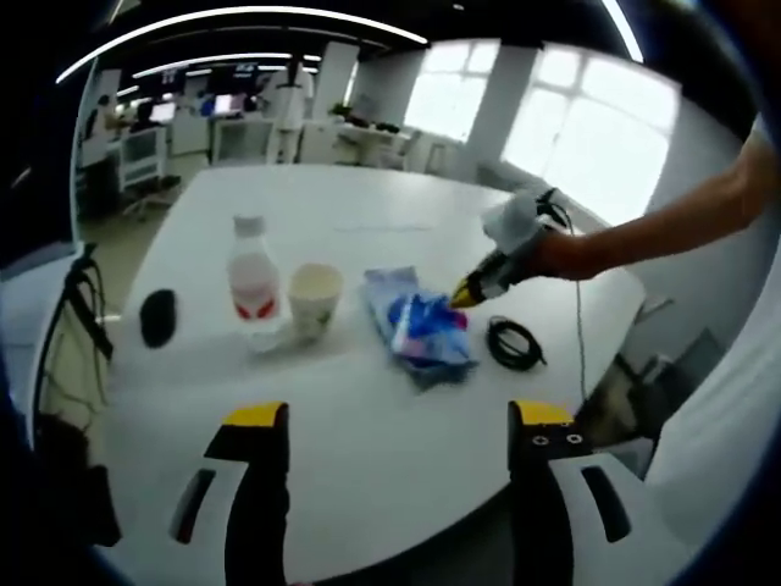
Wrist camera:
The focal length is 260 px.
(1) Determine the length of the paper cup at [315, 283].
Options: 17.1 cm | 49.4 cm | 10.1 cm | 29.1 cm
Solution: 10.1 cm
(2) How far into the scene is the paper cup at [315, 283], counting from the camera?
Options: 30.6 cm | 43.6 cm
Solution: 30.6 cm
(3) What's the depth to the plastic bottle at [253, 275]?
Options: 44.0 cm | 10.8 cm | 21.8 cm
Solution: 21.8 cm
